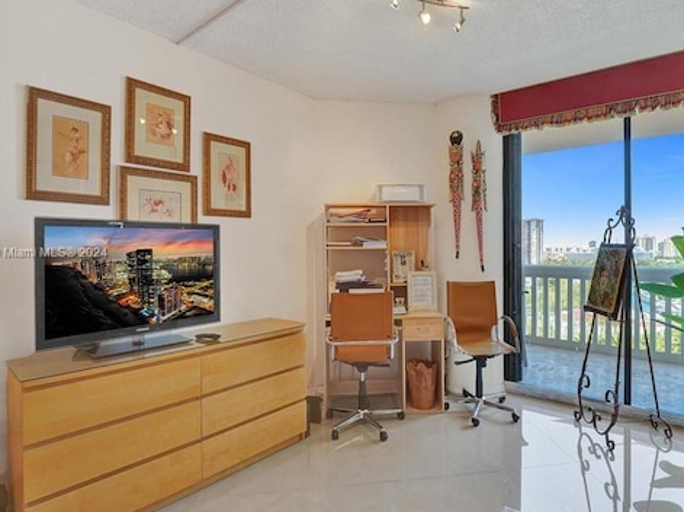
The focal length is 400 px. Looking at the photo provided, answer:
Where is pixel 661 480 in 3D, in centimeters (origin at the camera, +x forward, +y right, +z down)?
(209, 183, 129)

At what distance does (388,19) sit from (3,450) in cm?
300

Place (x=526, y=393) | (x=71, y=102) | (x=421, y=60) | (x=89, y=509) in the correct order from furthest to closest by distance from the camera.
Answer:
(x=526, y=393) → (x=421, y=60) → (x=71, y=102) → (x=89, y=509)

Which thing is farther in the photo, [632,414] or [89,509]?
[632,414]

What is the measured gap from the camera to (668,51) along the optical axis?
2.51 meters

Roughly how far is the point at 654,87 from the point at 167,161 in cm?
341

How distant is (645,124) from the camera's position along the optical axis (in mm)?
2969

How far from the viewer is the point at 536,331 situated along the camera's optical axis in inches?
163

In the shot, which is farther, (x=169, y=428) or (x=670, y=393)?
(x=670, y=393)

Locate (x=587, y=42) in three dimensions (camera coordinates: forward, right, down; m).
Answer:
(2.45, 1.63, -1.41)

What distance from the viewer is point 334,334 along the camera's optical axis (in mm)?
2894

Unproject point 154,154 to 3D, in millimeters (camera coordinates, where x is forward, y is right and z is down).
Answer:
(2629, -1154, -639)

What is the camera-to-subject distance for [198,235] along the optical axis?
2.58 meters

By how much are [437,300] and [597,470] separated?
1726mm

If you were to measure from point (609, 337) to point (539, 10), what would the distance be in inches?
122

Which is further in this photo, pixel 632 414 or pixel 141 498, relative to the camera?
pixel 632 414

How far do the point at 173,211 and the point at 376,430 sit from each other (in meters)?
2.06

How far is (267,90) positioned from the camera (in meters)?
3.27

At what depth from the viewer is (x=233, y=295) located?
3.03m

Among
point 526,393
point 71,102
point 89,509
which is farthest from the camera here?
point 526,393

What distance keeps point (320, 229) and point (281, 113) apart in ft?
3.39

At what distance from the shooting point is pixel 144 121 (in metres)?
2.57

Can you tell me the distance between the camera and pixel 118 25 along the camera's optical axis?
8.04 ft
